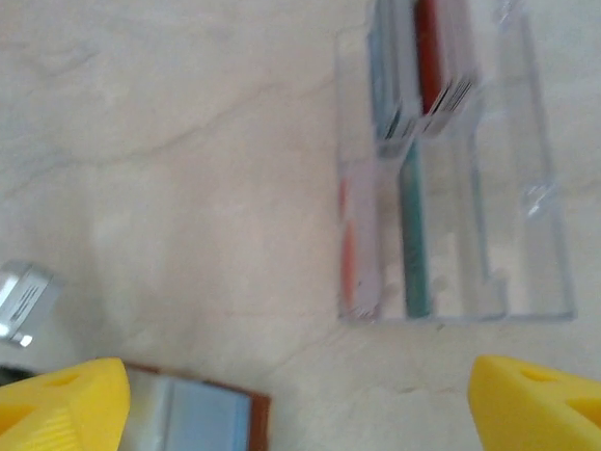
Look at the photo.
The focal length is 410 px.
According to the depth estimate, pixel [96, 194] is 34.5 cm from the camera.
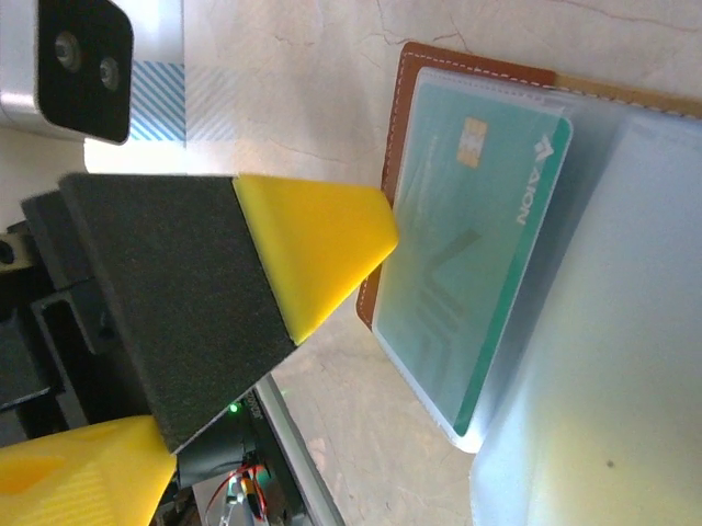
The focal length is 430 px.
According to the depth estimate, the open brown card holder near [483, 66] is 11.4 cm from the camera.
